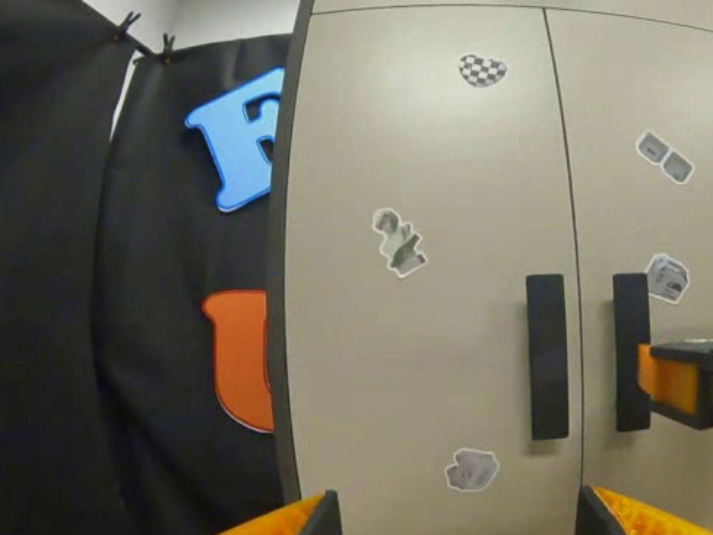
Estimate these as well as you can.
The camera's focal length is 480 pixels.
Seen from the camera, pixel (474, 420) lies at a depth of 35.2 centimeters.
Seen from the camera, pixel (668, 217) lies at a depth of 34.5 centimeters.
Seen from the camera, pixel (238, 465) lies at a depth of 83.3 centimeters.
